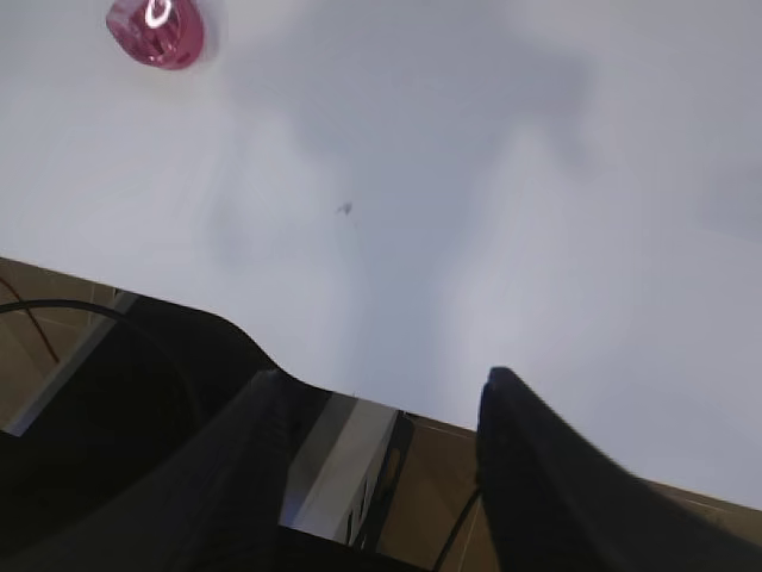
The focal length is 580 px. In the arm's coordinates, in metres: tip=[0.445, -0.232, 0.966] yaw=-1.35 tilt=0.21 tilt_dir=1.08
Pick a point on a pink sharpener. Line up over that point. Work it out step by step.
Pink sharpener: pixel (158, 29)
Where the gripper would land: (428, 215)
Error right in the picture ≈ -0.126 m
Error up in the picture ≈ 0.085 m
Picture right, in the arm's axes = (cos(yaw), sin(yaw)) = (cos(-1.35), sin(-1.35)) = (0.219, -0.976)
Picture up, in the arm's axes = (-sin(yaw), cos(yaw)) = (0.976, 0.219)
Move = error right · picture right + error up · picture up = -0.126 · (0.219, -0.976) + 0.085 · (0.976, 0.219) = (0.055, 0.142) m
Target = tip + move = (0.445, -0.232) + (0.055, 0.142) = (0.500, -0.090) m
Distance to move = √(0.055² + 0.142²) = 0.152 m
Already lined up (within 0.02 m)? 0.152 ≥ 0.02, so no
